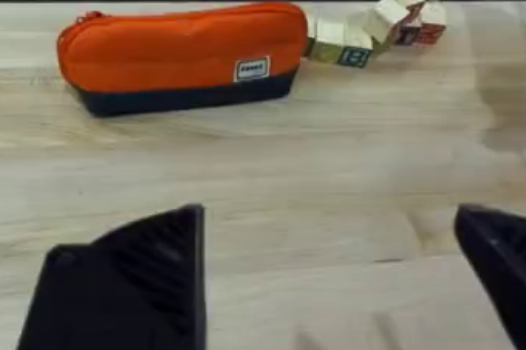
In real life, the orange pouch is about 231 mm long.
